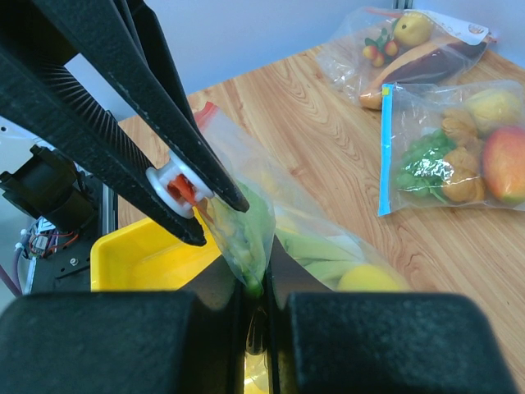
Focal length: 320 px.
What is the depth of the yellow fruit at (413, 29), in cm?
55.8
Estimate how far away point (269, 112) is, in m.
0.59
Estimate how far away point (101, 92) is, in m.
0.69
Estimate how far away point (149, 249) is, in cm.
43.7
